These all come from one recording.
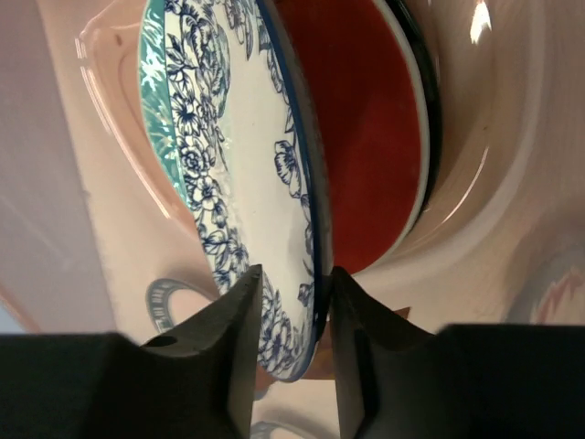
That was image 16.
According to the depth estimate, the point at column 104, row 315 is 617 mm from the camera.
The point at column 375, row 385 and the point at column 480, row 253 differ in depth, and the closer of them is the point at column 375, row 385.
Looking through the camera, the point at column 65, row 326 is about 551 mm away.
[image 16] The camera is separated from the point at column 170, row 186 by 354 mm.
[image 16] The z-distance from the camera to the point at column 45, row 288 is 485 mm.
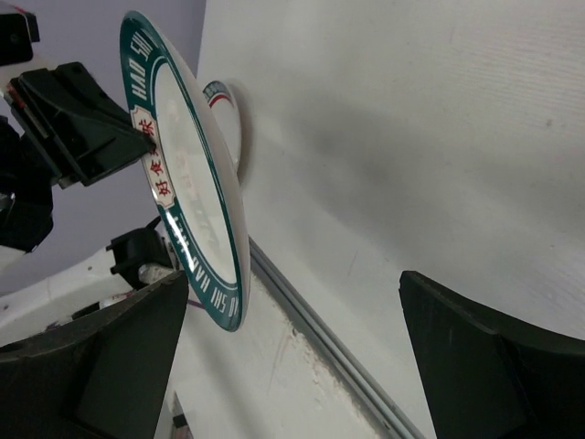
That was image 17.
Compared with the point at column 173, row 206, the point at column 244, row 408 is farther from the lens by 284 mm.
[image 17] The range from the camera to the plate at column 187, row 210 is 291 mm.
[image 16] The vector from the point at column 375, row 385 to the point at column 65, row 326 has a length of 626 mm.
